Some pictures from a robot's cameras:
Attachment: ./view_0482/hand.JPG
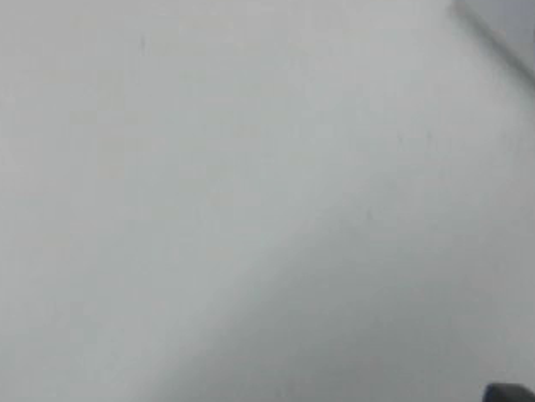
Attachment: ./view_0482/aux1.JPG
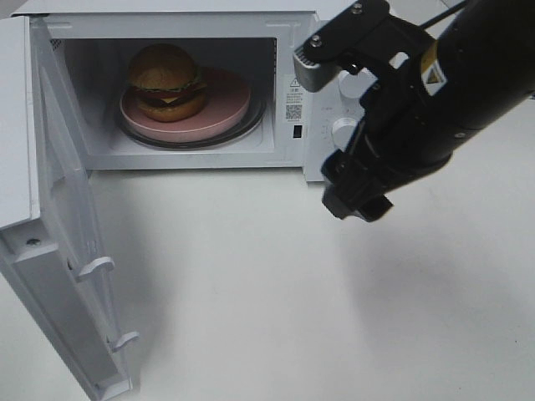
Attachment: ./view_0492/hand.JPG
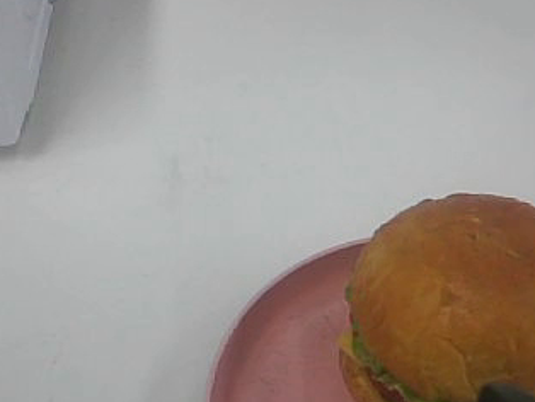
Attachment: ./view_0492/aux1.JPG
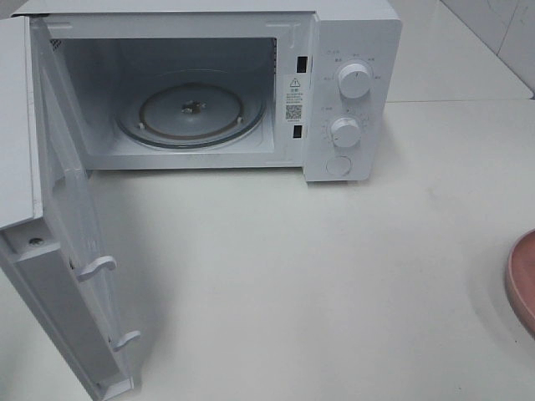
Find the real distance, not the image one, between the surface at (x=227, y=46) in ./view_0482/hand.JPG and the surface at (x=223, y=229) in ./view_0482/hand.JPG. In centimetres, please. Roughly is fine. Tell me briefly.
Roughly 7 cm in a straight line.
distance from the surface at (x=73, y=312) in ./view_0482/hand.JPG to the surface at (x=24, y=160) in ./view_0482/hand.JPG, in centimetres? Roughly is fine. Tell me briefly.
Approximately 6 cm.
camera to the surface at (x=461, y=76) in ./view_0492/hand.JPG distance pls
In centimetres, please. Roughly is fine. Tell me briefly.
I'd say 57 cm.
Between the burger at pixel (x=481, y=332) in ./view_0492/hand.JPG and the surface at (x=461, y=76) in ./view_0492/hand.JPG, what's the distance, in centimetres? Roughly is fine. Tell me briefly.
Somewhere around 28 cm.
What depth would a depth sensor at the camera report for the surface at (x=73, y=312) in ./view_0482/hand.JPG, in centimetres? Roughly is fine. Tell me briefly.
I'd say 29 cm.
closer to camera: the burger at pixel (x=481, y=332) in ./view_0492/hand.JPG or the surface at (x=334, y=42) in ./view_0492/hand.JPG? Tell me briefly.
The burger at pixel (x=481, y=332) in ./view_0492/hand.JPG is closest.
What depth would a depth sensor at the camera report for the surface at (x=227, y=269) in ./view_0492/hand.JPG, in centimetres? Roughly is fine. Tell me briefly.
Its depth is about 46 cm.
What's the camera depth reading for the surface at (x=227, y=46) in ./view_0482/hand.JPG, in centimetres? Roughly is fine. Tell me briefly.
Looks like 31 cm.
